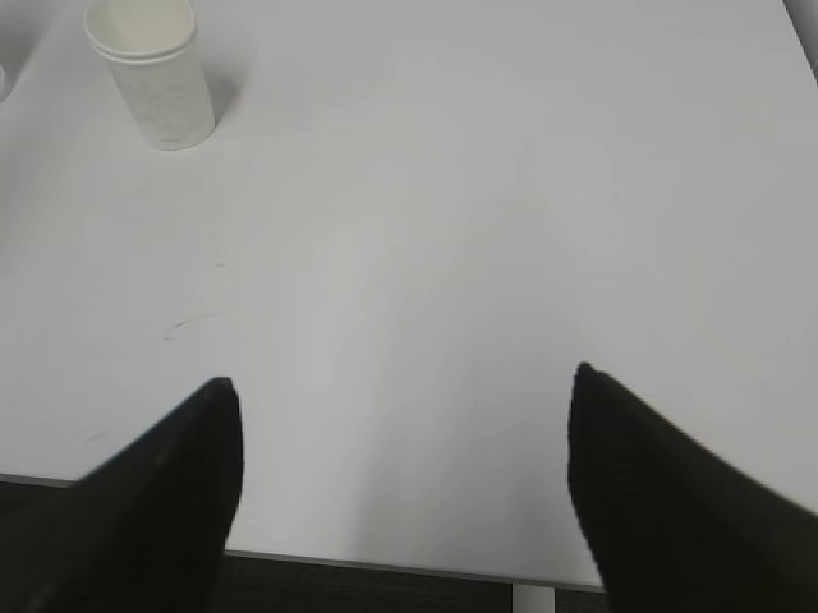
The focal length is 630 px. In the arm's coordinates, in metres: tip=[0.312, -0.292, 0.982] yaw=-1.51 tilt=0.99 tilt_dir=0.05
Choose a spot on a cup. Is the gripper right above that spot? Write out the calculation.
Cup: at (154, 70)
Going straight down, the gripper lands at: (392, 574)
Offset right in the image ≈ -0.144 m
Offset up in the image ≈ 0.274 m
Image right, in the arm's axes = (cos(yaw), sin(yaw)) = (cos(-1.51), sin(-1.51)) = (0.061, -0.998)
Image up, in the arm's axes = (-sin(yaw), cos(yaw)) = (0.998, 0.061)
Move = offset right × image right + offset up × image up = -0.144 × (0.061, -0.998) + 0.274 × (0.998, 0.061) = (0.265, 0.160) m
New position = tip + move = (0.312, -0.292) + (0.265, 0.160) = (0.577, -0.132) m
Distance to move = √(0.265² + 0.160²) = 0.310 m
Lined up (within 0.02 m)? 0.310 ≥ 0.02, so no
